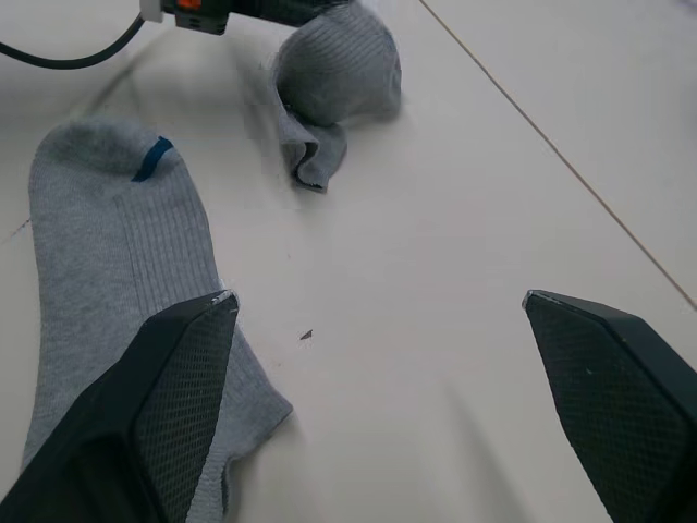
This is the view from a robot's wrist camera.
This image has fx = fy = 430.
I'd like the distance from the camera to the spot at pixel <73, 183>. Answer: 22 cm
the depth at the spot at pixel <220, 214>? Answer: 23 cm
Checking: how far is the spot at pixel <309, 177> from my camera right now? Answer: 25 cm
